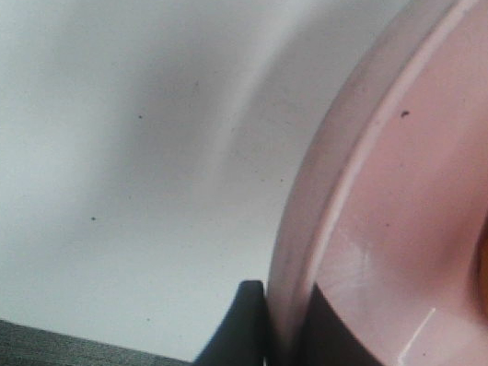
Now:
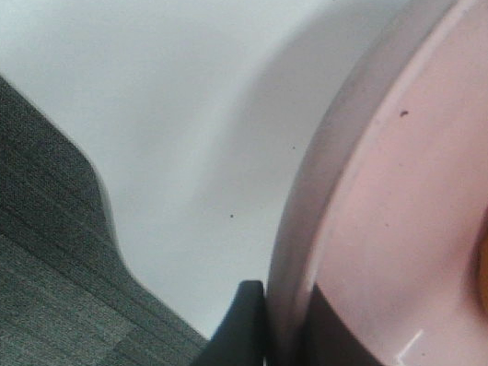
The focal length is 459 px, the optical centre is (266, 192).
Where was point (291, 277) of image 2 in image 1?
moved
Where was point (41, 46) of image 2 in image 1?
out of view
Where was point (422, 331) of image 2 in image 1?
moved
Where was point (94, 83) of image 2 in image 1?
out of view
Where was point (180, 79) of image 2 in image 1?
out of view
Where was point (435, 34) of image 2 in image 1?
moved
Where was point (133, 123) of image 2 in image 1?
out of view
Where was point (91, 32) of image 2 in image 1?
out of view
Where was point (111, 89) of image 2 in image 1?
out of view
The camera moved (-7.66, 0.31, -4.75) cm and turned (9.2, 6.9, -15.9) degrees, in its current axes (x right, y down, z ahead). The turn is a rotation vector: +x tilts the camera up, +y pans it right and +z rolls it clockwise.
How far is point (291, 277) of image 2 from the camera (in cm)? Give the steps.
Match in image 1: it moved, so can't triangulate
Estimated depth ≈ 9.1 cm
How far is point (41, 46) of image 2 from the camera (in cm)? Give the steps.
Match in image 1: out of view, so can't triangulate
Estimated depth ≈ 15.5 cm
